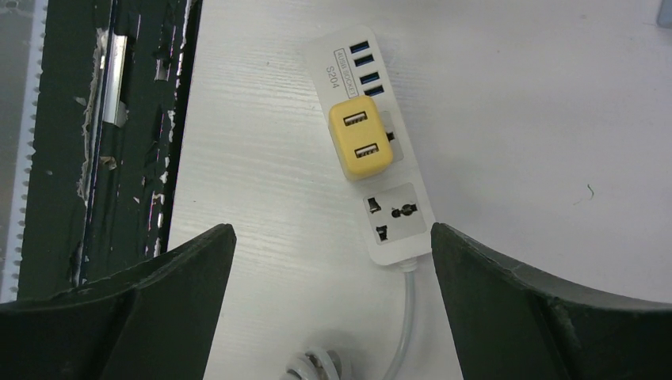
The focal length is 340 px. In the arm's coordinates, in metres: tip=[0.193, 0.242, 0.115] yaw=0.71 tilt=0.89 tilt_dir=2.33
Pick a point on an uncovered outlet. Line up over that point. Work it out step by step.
Uncovered outlet: at (393, 207)
Where the gripper would land: (340, 213)
Offset right in the picture ≈ 0.036 m
Offset up in the picture ≈ 0.006 m
Picture right, in the arm's axes = (cos(yaw), sin(yaw)) = (cos(0.71), sin(0.71)) = (0.758, 0.652)
Picture up, in the arm's axes = (-sin(yaw), cos(yaw)) = (-0.652, 0.758)
Move = offset right × picture right + offset up × picture up = 0.036 × (0.758, 0.652) + 0.006 × (-0.652, 0.758) = (0.023, 0.028) m
Goal = tip + move = (0.193, 0.242) + (0.023, 0.028) = (0.216, 0.270) m
Distance to move = √(0.023² + 0.028²) = 0.036 m
Lined up to begin with (within 0.02 m)? 0.036 ≥ 0.02, so no
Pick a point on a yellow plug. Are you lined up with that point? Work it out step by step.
Yellow plug: at (356, 124)
Where the gripper would land: (340, 213)
Offset right in the picture ≈ 0.012 m
Offset up in the picture ≈ 0.052 m
Picture right, in the arm's axes = (cos(yaw), sin(yaw)) = (cos(0.71), sin(0.71)) = (0.758, 0.652)
Picture up, in the arm's axes = (-sin(yaw), cos(yaw)) = (-0.652, 0.758)
Move = offset right × picture right + offset up × picture up = 0.012 × (0.758, 0.652) + 0.052 × (-0.652, 0.758) = (-0.025, 0.047) m
Goal = tip + move = (0.193, 0.242) + (-0.025, 0.047) = (0.168, 0.289) m
Distance to move = √((-0.025)² + 0.047²) = 0.053 m
Lined up (within 0.02 m)? 0.053 ≥ 0.02, so no
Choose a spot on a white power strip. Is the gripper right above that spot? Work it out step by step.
White power strip: at (346, 66)
Where the gripper would land: (340, 213)
Offset right in the picture ≈ 0.005 m
Offset up in the picture ≈ 0.100 m
Picture right, in the arm's axes = (cos(yaw), sin(yaw)) = (cos(0.71), sin(0.71)) = (0.758, 0.652)
Picture up, in the arm's axes = (-sin(yaw), cos(yaw)) = (-0.652, 0.758)
Move = offset right × picture right + offset up × picture up = 0.005 × (0.758, 0.652) + 0.100 × (-0.652, 0.758) = (-0.061, 0.079) m
Goal = tip + move = (0.193, 0.242) + (-0.061, 0.079) = (0.132, 0.321) m
Distance to move = √((-0.061)² + 0.079²) = 0.100 m
Lined up (within 0.02 m)? 0.100 ≥ 0.02, so no
